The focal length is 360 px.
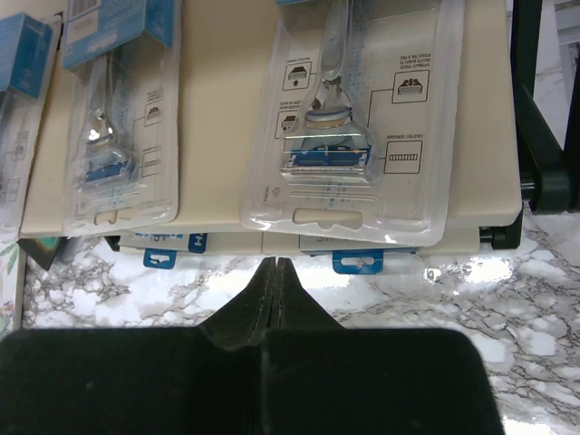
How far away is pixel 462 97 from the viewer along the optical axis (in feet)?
0.517

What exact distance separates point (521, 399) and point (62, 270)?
65.8 centimetres

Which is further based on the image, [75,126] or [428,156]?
[75,126]

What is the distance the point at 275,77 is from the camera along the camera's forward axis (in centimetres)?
20.1

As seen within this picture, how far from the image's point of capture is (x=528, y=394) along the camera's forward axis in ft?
1.050

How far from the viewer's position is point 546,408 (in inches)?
12.34

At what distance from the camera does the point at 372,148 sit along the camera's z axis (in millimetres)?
164

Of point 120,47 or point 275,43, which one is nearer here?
point 275,43

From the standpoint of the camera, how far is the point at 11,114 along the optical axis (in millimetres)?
300

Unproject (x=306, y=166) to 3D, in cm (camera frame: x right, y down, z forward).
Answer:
(0.7, -2.6, 17.7)

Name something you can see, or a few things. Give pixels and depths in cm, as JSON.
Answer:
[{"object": "blister pack", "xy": [353, 118], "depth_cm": 16.8}]

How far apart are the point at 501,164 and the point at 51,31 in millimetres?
357

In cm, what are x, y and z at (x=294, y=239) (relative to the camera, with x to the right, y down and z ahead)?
(0.2, 2.3, 40.4)

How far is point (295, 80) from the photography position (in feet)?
0.637

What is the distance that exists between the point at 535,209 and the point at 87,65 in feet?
0.964

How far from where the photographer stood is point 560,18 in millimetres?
350

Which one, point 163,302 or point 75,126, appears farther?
point 163,302

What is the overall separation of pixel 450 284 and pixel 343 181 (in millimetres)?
247
